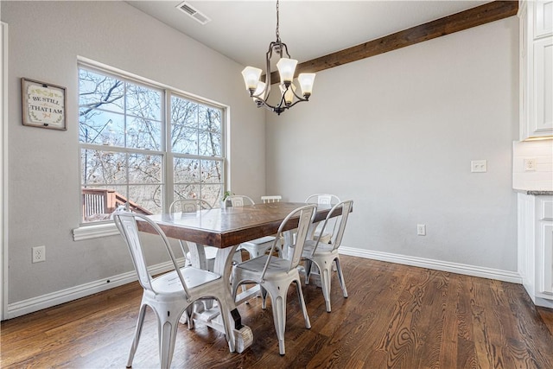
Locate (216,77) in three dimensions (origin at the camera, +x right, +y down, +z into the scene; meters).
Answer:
(-0.83, -1.48, 3.71)

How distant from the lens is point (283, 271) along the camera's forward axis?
1694 millimetres

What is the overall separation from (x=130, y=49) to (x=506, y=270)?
4465 mm

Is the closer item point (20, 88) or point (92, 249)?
point (20, 88)

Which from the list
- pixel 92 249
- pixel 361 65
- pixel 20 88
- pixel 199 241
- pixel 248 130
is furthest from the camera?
pixel 248 130

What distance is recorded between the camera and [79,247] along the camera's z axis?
2379 mm

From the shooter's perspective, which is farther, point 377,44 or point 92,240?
point 377,44

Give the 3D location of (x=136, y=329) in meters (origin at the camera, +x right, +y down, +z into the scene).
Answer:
(-0.77, 0.80, 1.48)

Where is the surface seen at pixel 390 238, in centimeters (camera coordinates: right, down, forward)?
(144, 68, 341)

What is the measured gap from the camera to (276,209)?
2.43 metres

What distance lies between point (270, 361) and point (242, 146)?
3.11 m

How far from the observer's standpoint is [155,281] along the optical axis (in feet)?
5.10

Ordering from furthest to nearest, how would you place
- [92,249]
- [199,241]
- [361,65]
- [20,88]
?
1. [361,65]
2. [92,249]
3. [20,88]
4. [199,241]

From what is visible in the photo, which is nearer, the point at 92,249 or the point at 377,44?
the point at 92,249

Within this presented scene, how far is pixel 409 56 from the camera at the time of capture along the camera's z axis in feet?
10.7

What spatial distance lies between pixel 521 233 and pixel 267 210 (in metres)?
2.46

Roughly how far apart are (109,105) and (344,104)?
2.85 metres

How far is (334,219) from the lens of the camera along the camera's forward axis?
3816 millimetres

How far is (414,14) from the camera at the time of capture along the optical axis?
115 inches

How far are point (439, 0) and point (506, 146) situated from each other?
64.3 inches

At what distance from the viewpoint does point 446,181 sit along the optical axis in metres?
3.06

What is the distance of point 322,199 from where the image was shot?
3428 mm

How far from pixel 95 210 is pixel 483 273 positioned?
4003mm
